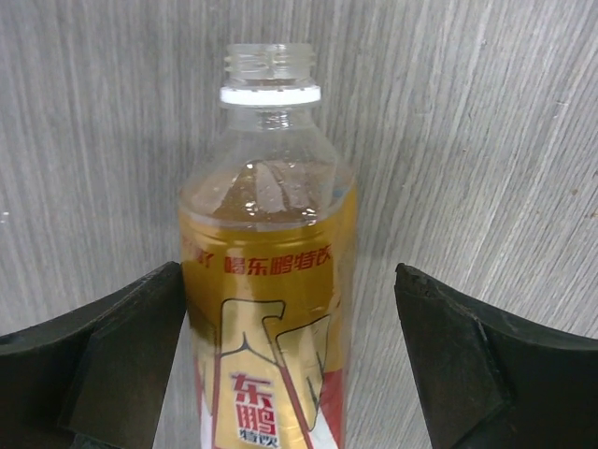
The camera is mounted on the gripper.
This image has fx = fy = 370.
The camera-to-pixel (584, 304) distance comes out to 0.163 meters.
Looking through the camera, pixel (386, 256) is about 0.169 meters away.
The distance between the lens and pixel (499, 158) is 0.142 meters.
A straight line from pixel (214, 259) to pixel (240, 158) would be 0.030 meters long.
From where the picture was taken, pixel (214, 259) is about 0.105 meters away.
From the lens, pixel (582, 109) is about 0.130 meters away.
